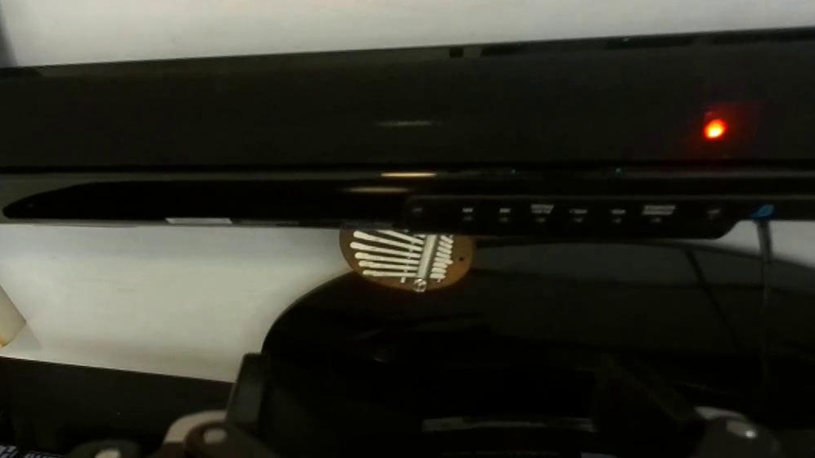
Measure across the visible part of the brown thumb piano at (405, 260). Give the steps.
Real size ≈ 6.7 cm
Edge pixels: (342, 255), (470, 266)
Apparent size = √((470 - 342)² + (266 - 255)²) = 128 px
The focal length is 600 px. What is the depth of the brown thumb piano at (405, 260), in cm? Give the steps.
Depth = focal length × real size / apparent size = 600 × 6.7 / 128 = 31.4 cm
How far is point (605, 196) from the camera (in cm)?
20.9
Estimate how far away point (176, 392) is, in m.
0.368
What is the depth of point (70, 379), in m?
0.378
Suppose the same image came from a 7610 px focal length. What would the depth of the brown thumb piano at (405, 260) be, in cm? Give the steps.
Depth = focal length × real size / apparent size = 7610 × 6.7 / 128 = 398.3 cm
